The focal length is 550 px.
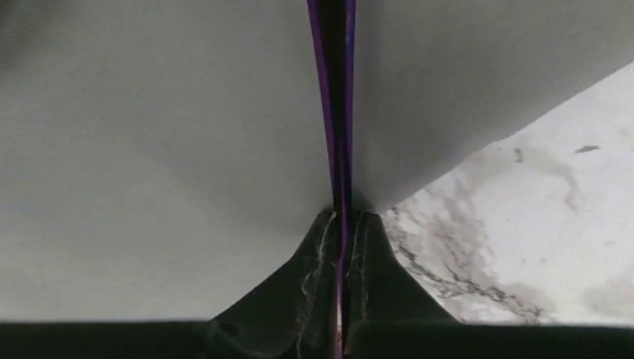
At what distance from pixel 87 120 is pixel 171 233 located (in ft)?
0.156

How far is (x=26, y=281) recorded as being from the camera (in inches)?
8.05

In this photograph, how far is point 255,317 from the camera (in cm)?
8.2

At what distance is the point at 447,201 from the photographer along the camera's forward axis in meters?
0.169

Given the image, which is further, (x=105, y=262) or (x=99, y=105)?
(x=105, y=262)

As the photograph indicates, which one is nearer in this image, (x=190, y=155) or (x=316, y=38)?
(x=316, y=38)

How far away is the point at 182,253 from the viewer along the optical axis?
0.194 m

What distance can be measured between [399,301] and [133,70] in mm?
95

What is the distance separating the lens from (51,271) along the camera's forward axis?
0.659 feet

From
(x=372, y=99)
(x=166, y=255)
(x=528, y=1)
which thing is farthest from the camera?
(x=166, y=255)

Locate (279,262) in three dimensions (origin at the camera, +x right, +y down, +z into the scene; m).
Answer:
(-0.012, 0.029, 0.197)

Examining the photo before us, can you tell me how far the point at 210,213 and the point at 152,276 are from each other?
41 mm

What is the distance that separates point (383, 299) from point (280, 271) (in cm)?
2.3

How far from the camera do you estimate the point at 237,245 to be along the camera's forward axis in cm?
19.0

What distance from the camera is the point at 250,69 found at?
0.141m

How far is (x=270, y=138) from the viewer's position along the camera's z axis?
0.518 feet

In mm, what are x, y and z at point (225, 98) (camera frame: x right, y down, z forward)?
(-24, -22, 149)

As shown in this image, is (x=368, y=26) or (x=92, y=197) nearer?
(x=368, y=26)

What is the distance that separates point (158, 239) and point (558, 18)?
14.0 centimetres

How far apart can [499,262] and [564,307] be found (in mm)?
40

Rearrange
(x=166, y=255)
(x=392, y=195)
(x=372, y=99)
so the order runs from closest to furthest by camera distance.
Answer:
1. (x=372, y=99)
2. (x=392, y=195)
3. (x=166, y=255)

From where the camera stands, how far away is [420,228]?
7.02 inches

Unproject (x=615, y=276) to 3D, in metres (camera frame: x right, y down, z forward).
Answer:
(0.108, 0.035, 0.190)
